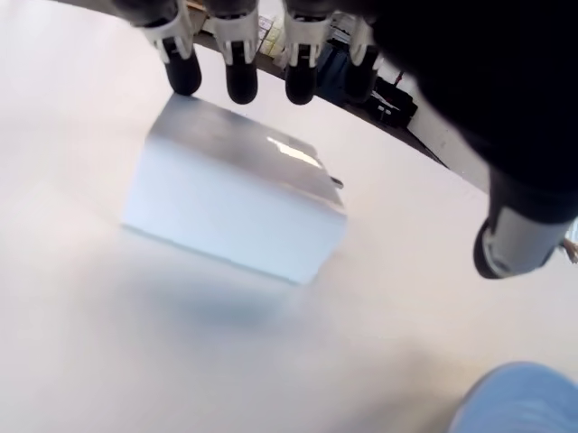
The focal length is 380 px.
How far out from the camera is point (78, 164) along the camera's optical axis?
0.088 m

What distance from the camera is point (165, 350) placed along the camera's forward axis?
0.060 metres

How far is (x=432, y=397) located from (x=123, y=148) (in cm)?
11.0

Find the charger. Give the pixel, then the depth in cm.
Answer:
[236, 204], 8.0 cm

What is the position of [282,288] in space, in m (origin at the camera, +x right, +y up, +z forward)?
(-0.001, -0.017, 0.089)

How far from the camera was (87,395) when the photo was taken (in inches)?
1.79

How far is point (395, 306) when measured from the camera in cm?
10.6

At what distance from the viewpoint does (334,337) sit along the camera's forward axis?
0.275ft

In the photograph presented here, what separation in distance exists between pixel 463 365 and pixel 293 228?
6.8 centimetres

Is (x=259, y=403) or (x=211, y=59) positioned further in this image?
(x=211, y=59)

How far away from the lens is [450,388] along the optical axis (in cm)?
8.6

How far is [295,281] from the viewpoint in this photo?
94 mm

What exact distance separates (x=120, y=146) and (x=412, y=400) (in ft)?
0.349

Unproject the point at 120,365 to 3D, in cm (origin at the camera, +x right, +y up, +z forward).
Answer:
(-2.7, -2.4, 5.3)

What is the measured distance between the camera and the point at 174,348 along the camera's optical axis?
62mm

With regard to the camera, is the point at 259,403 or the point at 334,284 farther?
the point at 334,284

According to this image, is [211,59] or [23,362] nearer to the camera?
[23,362]
